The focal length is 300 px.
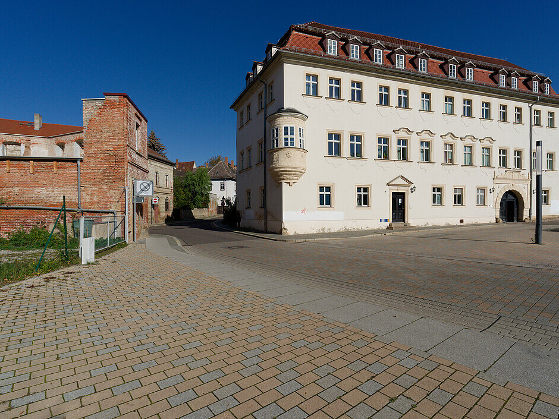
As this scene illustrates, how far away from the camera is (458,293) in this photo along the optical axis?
582cm

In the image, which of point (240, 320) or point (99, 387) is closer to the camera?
point (99, 387)

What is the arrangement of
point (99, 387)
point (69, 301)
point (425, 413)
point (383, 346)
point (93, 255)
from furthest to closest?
point (93, 255)
point (69, 301)
point (383, 346)
point (99, 387)
point (425, 413)

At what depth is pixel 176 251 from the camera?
12.9m

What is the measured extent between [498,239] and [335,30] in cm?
2153

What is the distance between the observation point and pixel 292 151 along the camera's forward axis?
20053 millimetres

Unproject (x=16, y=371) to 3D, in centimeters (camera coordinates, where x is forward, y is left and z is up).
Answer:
(308, 268, -165)

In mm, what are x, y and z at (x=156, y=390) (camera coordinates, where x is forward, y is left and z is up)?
(2715, 1109, -1635)

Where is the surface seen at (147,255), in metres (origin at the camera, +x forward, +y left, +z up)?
(11.53, 5.05, -1.76)

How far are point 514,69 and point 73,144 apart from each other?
1697 inches

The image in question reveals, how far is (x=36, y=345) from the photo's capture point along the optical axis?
12.2ft

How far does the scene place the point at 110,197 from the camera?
15.2 metres

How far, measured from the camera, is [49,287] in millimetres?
6557

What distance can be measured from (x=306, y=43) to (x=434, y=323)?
898 inches

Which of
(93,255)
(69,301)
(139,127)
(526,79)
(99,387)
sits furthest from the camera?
(526,79)

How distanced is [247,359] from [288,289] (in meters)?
3.14

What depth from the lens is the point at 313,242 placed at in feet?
54.9

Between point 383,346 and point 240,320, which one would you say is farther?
point 240,320

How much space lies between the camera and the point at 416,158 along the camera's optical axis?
80.9 ft

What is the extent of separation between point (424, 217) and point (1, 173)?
27.7 meters

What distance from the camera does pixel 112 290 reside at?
20.8ft

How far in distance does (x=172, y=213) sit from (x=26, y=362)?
44452 mm

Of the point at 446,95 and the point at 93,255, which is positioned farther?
the point at 446,95
